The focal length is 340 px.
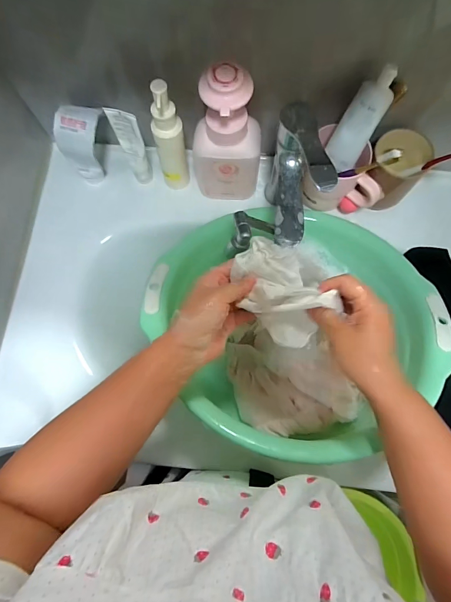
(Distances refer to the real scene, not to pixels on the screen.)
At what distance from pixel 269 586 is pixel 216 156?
1.476ft

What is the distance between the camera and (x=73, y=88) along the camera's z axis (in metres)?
0.486

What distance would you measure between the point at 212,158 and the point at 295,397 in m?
0.348

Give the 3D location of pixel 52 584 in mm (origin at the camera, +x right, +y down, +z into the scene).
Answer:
(-85, 140, 168)

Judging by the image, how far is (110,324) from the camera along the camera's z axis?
1.853 feet

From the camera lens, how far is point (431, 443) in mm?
270

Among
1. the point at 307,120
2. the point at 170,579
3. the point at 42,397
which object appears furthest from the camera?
the point at 42,397

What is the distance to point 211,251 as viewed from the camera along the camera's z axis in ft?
1.668

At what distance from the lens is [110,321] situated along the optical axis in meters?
0.565

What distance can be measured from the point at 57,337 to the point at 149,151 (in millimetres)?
329

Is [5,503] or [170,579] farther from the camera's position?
[5,503]

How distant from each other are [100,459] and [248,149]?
397 millimetres

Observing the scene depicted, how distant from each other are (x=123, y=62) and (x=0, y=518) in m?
0.551

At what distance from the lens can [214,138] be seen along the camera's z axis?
447 millimetres

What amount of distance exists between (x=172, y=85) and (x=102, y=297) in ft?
1.120

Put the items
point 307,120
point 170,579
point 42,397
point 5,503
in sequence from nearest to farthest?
point 170,579
point 5,503
point 307,120
point 42,397

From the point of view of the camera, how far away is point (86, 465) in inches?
10.47

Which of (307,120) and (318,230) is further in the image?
(318,230)

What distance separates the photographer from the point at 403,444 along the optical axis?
276 millimetres

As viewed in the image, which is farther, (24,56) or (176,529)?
(24,56)

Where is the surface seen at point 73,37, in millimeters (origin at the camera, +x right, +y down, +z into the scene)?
(-199, -347, 448)

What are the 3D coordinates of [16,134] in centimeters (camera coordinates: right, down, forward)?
(-30.6, -24.3, 49.7)

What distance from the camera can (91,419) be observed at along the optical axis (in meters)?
0.285
